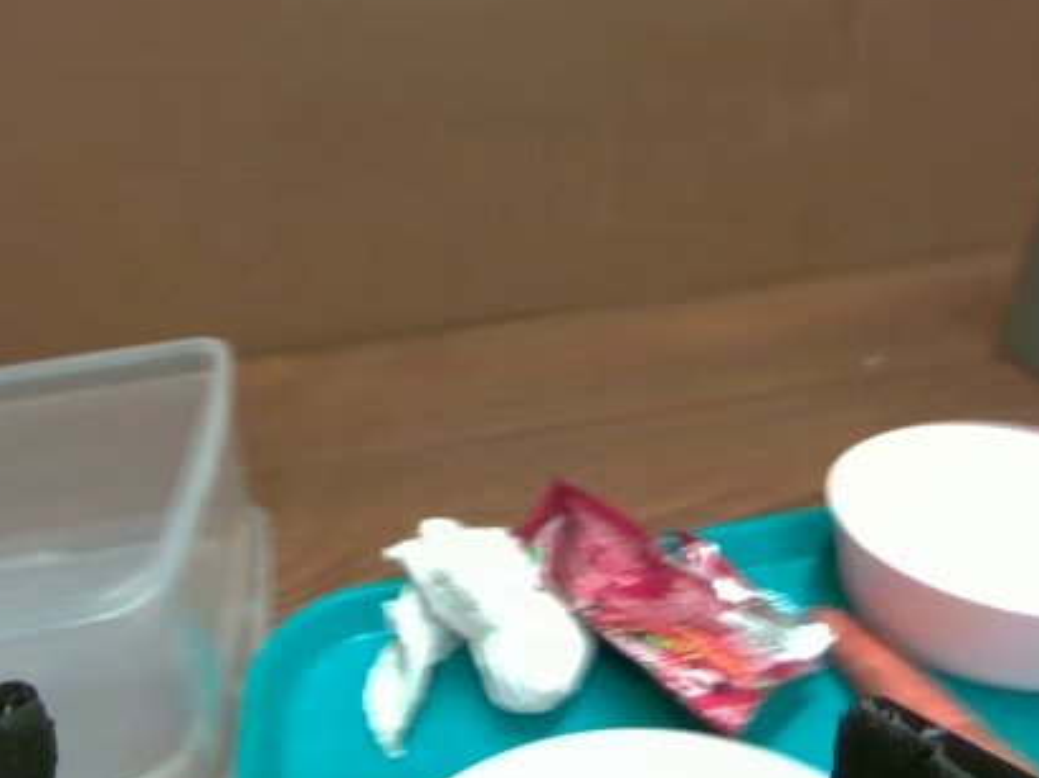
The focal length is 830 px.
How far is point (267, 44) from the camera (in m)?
0.526
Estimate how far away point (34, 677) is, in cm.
23.0
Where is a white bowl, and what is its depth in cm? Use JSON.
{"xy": [1032, 558], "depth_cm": 32.3}
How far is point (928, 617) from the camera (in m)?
0.276
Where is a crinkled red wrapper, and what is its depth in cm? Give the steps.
Pixel: (672, 604)
Edge pixels: (547, 495), (775, 685)
Size in pixels = sqrt((775 - 547)^2 + (685 - 495)^2) = 297 px
Actual size: about 11.7 cm
Distance from the camera = focal length * actual size / size in pixels = 830 * 11.7 / 297 = 32.7 cm
